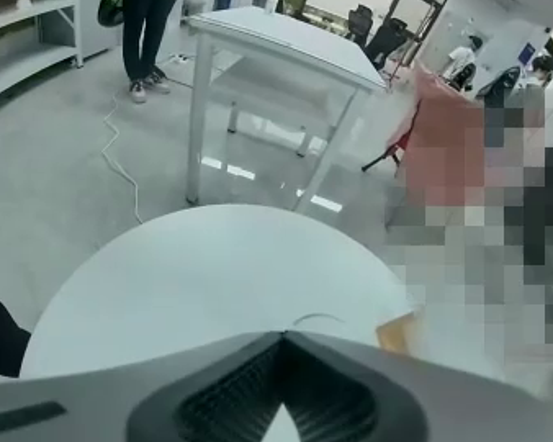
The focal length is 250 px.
the spot at pixel (313, 133) depth (from camera) ... 0.816 meters.
the spot at pixel (373, 143) depth (from camera) ... 2.060 meters.
the spot at pixel (264, 256) depth (from camera) ... 0.312 meters.
the spot at pixel (123, 226) depth (from camera) ... 0.984 meters.
the spot at pixel (231, 264) depth (from camera) ... 0.293 meters.
the spot at pixel (141, 154) depth (from camera) ... 1.245 meters.
